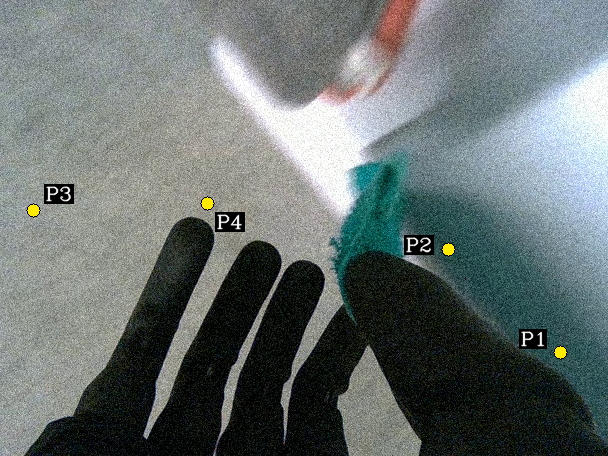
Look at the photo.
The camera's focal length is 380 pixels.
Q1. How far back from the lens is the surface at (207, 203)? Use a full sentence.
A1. Seen from the camera, the surface at (207, 203) lies at a depth of 57.0 cm.

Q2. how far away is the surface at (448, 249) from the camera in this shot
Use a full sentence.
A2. Along the camera's viewing axis, the surface at (448, 249) is 42.1 cm out.

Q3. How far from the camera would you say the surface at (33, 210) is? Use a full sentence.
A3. The depth of the surface at (33, 210) is 50.7 cm.

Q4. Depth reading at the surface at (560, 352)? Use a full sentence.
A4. The surface at (560, 352) lies at roughly 39.1 cm from the camera.

